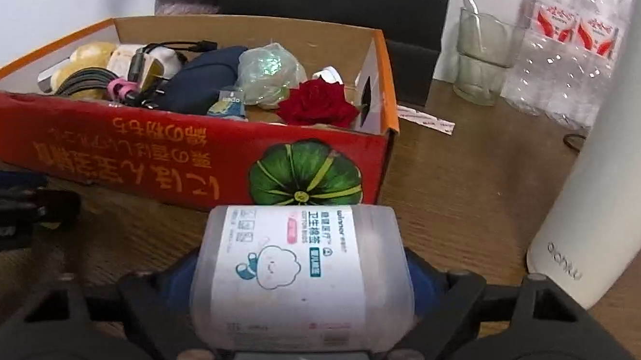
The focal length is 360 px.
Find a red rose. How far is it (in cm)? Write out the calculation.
Position in the image: (318, 101)
Opposite edges: (283, 100), (351, 104)
Apparent size = √((351 − 283)² + (104 − 100)²) = 68 px
True size ≈ 5.3 cm
Distance = focal length × true size / apparent size = 360 × 5.3 / 68 = 28.1 cm
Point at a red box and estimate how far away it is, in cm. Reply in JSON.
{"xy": [198, 161], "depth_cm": 17.8}
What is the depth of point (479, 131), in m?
0.326
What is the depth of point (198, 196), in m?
0.195
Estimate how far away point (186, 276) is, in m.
0.120
